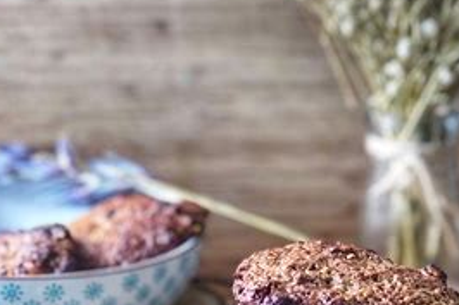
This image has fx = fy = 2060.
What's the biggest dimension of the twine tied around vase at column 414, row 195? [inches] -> 2.9
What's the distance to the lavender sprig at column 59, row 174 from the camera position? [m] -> 1.096
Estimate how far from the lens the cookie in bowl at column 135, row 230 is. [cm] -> 100.9
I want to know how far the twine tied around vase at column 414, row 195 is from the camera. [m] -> 1.112
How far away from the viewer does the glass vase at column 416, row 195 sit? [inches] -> 43.8
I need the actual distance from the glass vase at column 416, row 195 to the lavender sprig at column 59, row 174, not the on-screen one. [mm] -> 192
